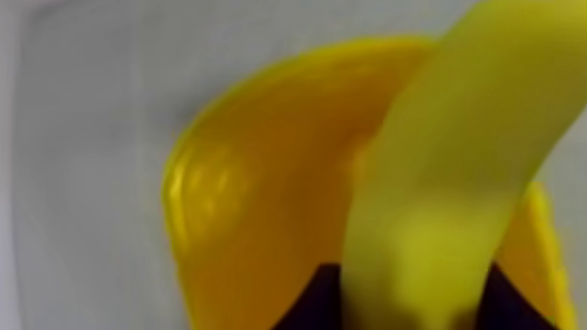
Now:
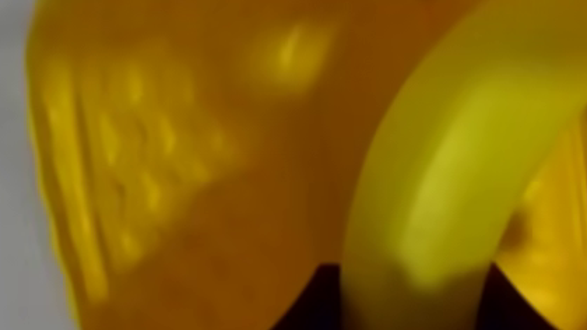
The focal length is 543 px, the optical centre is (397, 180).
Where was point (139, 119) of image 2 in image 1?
[221, 200]
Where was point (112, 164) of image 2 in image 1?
[210, 220]
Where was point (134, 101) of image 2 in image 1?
[218, 191]
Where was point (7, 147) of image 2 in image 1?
[122, 227]
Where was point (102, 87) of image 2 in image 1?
[203, 183]
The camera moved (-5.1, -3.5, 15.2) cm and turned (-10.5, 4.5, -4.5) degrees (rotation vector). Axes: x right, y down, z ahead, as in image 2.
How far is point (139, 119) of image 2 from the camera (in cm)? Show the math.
Same point in image 1: (221, 200)
Lens distortion: too large to triangulate
Depth by eye ~ 14.5 cm
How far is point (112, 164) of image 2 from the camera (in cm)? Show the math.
Same point in image 1: (210, 220)
Lens distortion: too large to triangulate
Depth by eye ~ 13.4 cm
